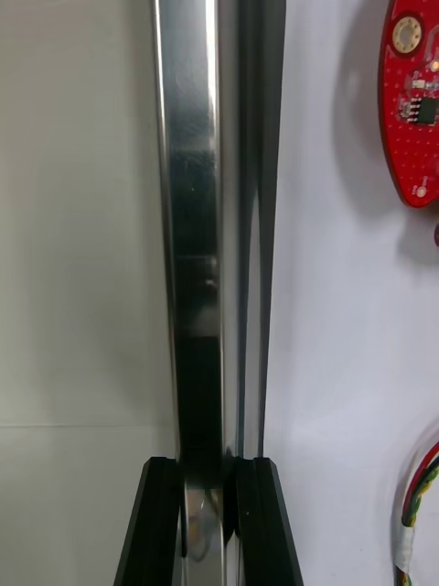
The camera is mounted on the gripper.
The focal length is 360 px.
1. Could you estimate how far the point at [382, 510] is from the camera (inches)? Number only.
5.0
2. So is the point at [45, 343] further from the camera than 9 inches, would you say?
No
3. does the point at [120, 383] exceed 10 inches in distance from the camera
No
